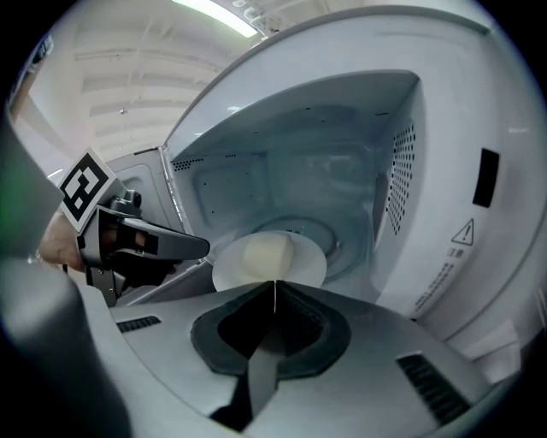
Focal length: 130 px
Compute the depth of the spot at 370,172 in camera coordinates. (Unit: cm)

Looks like 22.9 centimetres.

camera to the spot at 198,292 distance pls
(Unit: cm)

Depth: 19.4 centimetres.

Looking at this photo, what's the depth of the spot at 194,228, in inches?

Looks like 9.0 inches.

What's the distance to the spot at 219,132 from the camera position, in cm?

It's 9.8 centimetres away.

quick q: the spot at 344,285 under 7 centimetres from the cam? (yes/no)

No.

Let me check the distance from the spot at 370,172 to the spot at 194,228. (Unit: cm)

The distance is about 38.1 centimetres.

